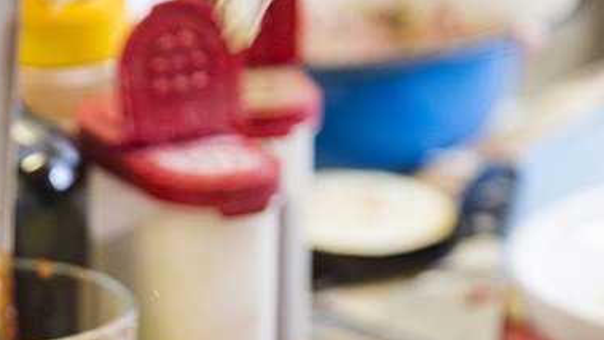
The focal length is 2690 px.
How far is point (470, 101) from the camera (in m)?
1.368
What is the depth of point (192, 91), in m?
1.037
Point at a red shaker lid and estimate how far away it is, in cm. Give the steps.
Pixel: (198, 171)
Edges: (88, 157), (278, 181)
Size in the image = sqrt((278 - 88)^2 + (181 - 157)^2) = 192 px
True size ≈ 7.2 cm
Depth = focal length * true size / size in the image = 2690 * 7.2 / 192 = 100.9 cm
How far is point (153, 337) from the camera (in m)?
1.044
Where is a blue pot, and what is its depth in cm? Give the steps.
Pixel: (413, 104)
Edges: (316, 138), (523, 61)
Size in the image = sqrt((523 - 316)^2 + (138 - 61)^2) = 221 px
True size ≈ 11.1 cm
Depth = focal length * true size / size in the image = 2690 * 11.1 / 221 = 135.1 cm
